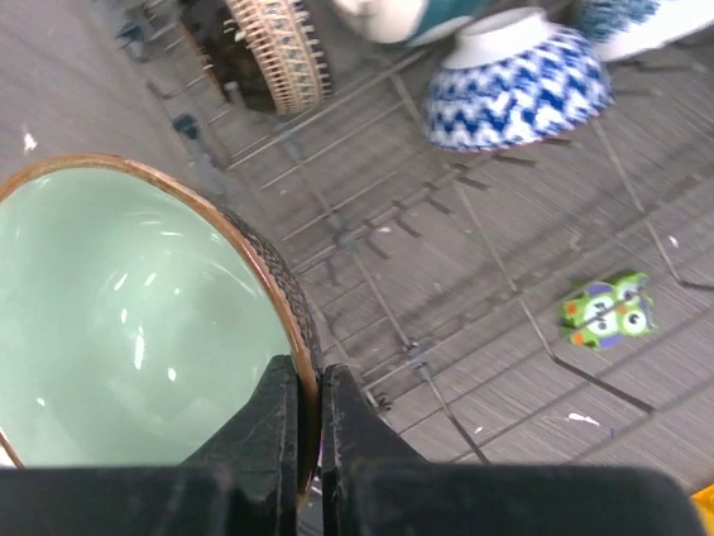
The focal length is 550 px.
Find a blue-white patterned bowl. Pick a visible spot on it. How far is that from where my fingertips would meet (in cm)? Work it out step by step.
Where the fingertips would meet: pixel (313, 375), depth ~ 14.9 cm
Blue-white patterned bowl: pixel (518, 87), depth ~ 30.1 cm
Ahead = object depth - fingertip depth = 30.1 - 14.9 = 15.2 cm
Right of the fingertips ~ 11.1 cm
Down from the fingertips ~ -14.1 cm
Total distance = sqrt(ahead**2 + right**2 + down**2) = sqrt(15.2**2 + 11.1**2 + (-14.1)**2) = 23.5 cm
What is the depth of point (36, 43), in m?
0.407
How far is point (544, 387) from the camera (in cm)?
45.3
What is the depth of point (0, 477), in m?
0.034
